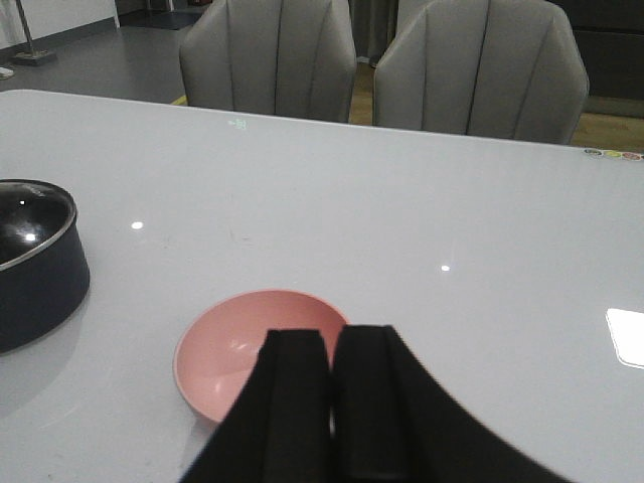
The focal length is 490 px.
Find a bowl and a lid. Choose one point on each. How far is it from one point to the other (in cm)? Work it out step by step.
Bowl: at (215, 354), depth ≈ 39.8 cm
Lid: at (36, 208), depth ≈ 50.0 cm
Gap in the image plane ≈ 23.6 cm
Depth gap = 50.0 − 39.8 = 10.2 cm
Total distance = √(gap in the image plane² + depth gap²) = √(23.6² + 10.2²) = 25.7 cm
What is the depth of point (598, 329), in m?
0.467
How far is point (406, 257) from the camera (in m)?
0.560
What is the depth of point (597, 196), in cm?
66.9
